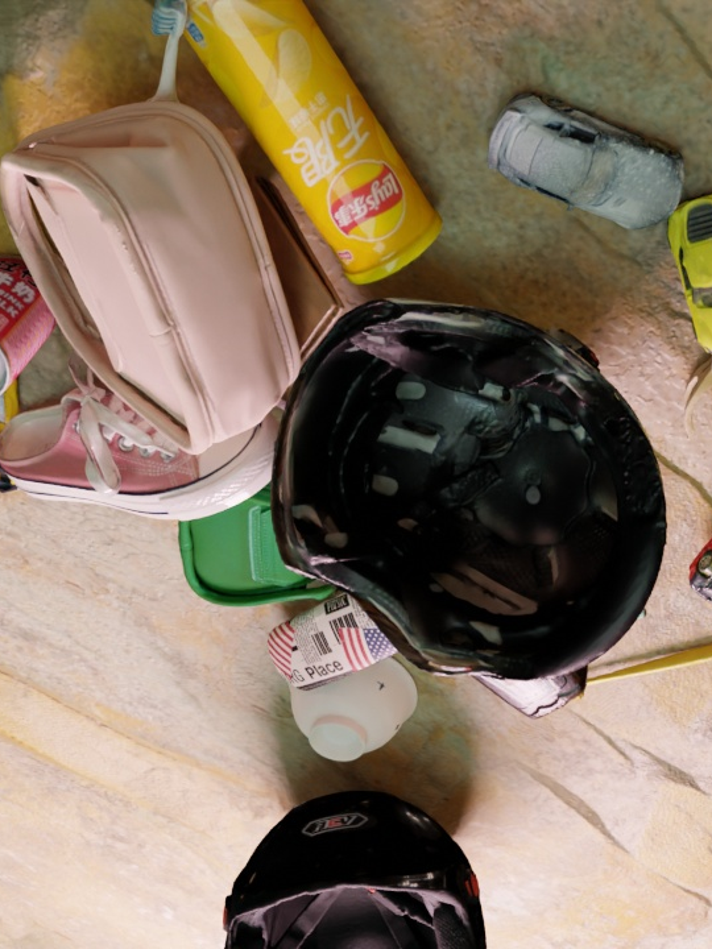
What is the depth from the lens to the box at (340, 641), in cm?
98.5
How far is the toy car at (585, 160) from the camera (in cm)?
72.9
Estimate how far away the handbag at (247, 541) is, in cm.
93.1
